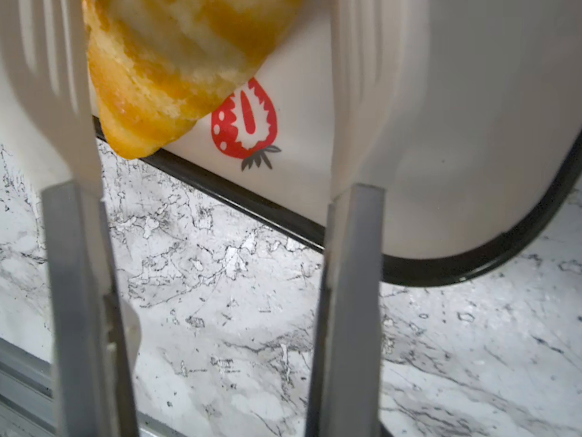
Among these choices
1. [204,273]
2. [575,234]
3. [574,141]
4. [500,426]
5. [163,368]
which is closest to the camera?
[574,141]

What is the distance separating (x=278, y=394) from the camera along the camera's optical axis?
0.648ft

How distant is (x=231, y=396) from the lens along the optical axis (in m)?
0.207

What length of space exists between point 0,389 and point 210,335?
0.214 meters

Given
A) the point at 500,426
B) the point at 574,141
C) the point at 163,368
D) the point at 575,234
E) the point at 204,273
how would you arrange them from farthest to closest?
the point at 163,368
the point at 204,273
the point at 500,426
the point at 575,234
the point at 574,141

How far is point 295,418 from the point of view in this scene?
198 mm

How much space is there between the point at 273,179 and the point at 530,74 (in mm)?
91

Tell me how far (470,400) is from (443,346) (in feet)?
0.071

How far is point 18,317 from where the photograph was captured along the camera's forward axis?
252 mm

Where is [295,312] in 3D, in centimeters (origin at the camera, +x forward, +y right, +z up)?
(18.3, 0.0, -3.9)

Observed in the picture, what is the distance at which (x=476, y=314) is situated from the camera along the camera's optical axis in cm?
15.9

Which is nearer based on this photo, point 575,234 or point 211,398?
point 575,234

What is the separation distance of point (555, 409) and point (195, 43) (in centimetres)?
17.2

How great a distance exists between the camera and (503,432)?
168 millimetres

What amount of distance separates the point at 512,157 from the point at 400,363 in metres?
0.087

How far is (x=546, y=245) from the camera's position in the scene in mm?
147

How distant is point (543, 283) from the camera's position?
150 millimetres

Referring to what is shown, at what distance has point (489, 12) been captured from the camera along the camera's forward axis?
0.129 m

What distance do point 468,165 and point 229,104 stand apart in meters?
0.093

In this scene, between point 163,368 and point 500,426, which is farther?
point 163,368

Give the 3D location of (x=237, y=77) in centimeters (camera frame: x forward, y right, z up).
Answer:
(12.0, -1.8, 4.2)

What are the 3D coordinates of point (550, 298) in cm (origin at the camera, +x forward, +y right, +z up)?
(15.1, 8.7, -2.4)

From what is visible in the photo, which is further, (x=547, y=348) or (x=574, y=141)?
(x=547, y=348)
